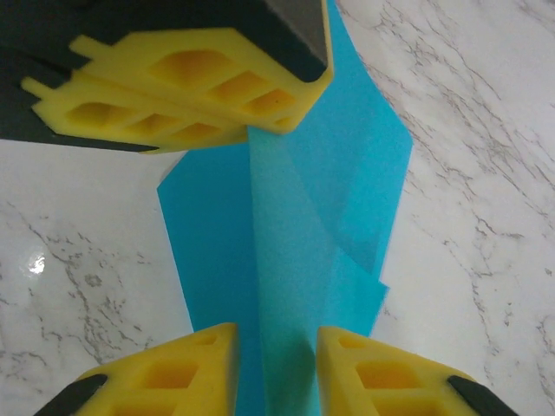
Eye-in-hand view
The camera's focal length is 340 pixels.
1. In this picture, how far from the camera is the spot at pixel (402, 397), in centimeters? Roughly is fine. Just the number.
6
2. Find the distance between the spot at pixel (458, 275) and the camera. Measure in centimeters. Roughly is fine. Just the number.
16
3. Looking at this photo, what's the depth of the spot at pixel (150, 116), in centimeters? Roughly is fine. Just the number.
7
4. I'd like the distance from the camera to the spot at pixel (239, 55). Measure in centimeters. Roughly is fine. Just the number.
5
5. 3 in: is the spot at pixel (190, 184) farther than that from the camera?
Yep
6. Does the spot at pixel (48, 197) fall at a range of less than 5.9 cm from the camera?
Nope
